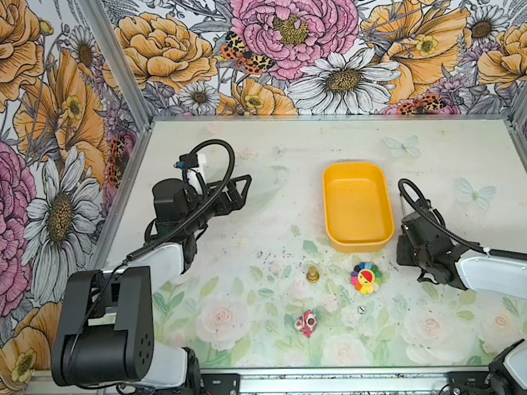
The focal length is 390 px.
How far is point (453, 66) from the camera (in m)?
1.142
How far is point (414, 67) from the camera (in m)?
1.138
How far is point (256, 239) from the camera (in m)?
0.976
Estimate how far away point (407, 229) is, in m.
0.766
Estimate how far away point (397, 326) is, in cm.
84.1
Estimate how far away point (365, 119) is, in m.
1.282
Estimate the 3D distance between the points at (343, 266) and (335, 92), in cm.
54.1
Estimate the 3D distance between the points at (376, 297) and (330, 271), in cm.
11.9
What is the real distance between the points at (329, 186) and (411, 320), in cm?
38.1
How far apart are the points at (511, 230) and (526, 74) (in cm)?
47.9
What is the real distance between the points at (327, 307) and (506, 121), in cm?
84.3
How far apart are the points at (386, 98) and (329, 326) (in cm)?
69.9
